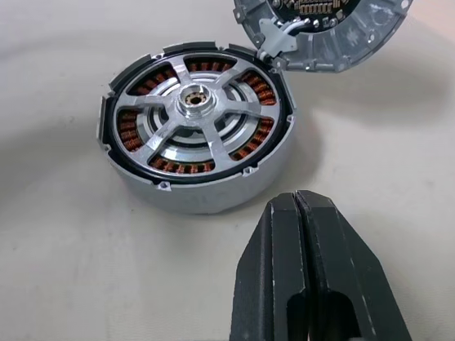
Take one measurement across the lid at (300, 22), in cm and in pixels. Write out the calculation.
Physical span ≈ 7.6 cm
Edge pixels: (238, 22), (401, 22)
Apparent span = 401 - 238 = 163 px
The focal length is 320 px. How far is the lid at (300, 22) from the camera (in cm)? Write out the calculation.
Distance = focal length · physical span / apparent span = 320 · 7.6 / 163 = 14.9 cm
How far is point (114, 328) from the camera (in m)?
0.120
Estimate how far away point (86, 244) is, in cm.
13.9
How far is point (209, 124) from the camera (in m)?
0.146
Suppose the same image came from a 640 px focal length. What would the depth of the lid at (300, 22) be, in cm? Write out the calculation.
Distance = focal length · physical span / apparent span = 640 · 7.6 / 163 = 29.8 cm
